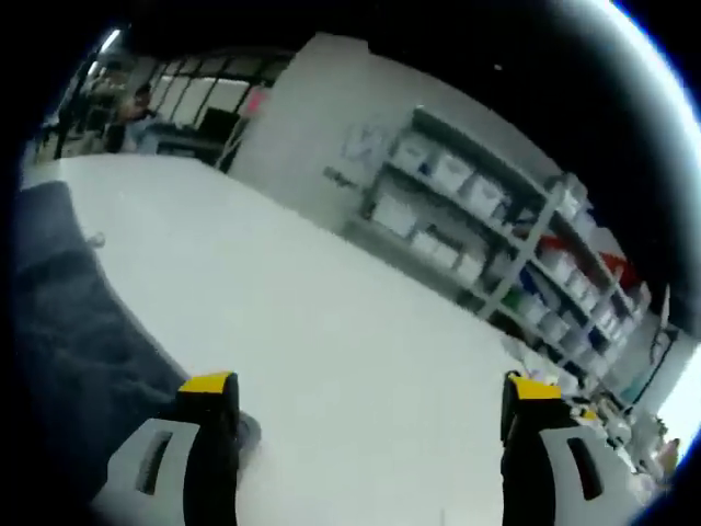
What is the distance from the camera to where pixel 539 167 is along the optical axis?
1.986 m

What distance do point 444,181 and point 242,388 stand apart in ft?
6.027

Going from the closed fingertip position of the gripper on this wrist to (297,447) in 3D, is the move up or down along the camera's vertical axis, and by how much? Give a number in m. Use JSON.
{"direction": "down", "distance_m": 0.092}

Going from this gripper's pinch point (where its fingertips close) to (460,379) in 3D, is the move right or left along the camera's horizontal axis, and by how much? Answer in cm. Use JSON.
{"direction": "right", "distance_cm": 16.4}

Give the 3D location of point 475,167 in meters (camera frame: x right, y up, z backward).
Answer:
(1.167, 1.123, -2.079)

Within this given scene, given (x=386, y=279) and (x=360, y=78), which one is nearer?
(x=386, y=279)

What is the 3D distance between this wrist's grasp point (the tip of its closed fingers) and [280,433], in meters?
0.120

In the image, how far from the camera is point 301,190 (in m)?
2.419

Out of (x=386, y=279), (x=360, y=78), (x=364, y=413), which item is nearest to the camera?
(x=364, y=413)

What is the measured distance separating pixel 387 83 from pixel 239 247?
8.690 feet

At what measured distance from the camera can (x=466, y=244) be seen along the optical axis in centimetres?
238.3

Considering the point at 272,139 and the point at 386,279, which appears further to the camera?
the point at 272,139

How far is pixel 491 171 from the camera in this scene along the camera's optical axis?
1.966 meters

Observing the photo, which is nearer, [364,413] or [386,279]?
[364,413]

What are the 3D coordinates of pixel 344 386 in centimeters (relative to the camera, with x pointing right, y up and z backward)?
(-2.4, -13.1, -24.6)

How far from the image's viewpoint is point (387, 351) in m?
0.351

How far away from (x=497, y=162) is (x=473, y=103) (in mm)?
996

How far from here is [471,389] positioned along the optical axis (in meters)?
0.357

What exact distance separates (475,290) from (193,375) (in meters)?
2.077

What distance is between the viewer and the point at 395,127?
212.6 centimetres

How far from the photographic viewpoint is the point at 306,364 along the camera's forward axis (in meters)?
0.247

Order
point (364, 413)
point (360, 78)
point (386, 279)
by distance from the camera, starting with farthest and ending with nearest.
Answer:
point (360, 78) > point (386, 279) > point (364, 413)

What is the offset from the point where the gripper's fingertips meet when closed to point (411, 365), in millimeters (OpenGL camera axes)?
(62, -93, -220)

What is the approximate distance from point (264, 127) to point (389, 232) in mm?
1966

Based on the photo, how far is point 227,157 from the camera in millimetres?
2191

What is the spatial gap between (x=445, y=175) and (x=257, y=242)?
1.608 metres

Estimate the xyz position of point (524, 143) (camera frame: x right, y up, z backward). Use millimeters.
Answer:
(1861, 1530, -1934)
